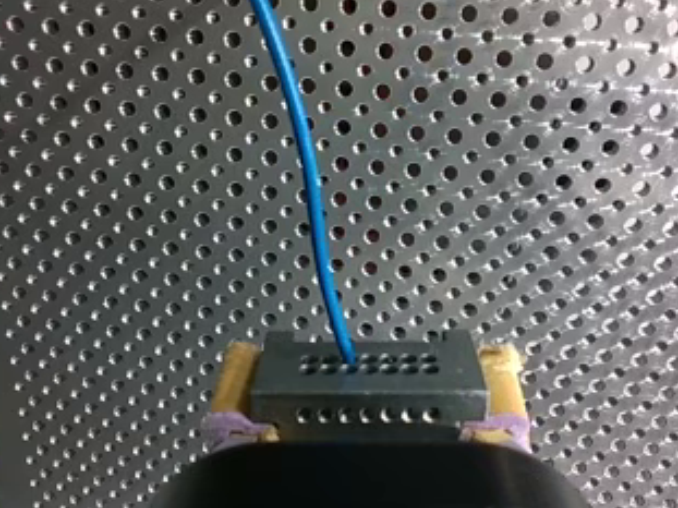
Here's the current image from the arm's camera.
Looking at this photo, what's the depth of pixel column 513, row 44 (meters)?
roughly 0.33 m
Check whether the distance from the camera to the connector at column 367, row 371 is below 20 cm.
yes
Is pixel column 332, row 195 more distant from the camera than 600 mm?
no
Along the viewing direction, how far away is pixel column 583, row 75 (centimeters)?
roughly 33 cm
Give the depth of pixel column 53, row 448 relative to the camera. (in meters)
roughly 0.46 m
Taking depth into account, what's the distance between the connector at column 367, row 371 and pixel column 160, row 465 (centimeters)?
roughly 38 cm
